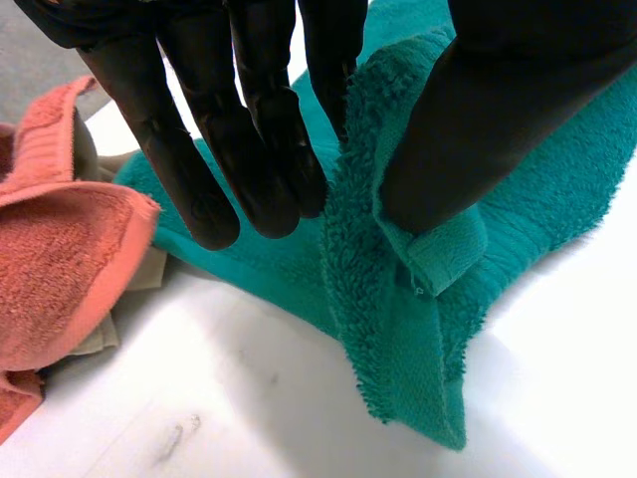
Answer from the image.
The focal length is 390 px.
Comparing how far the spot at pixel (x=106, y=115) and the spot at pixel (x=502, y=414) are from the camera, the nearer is the spot at pixel (x=502, y=414).
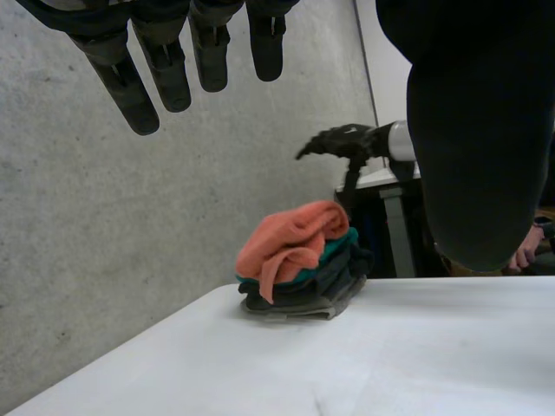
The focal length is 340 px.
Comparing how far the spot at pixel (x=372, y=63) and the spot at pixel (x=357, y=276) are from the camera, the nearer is the spot at pixel (x=357, y=276).
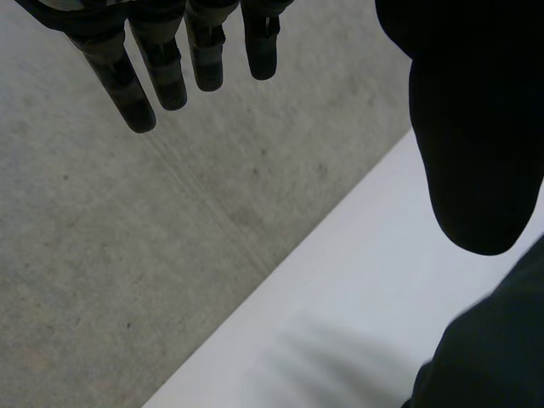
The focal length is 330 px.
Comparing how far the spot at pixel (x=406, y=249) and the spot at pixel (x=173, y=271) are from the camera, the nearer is the spot at pixel (x=406, y=249).
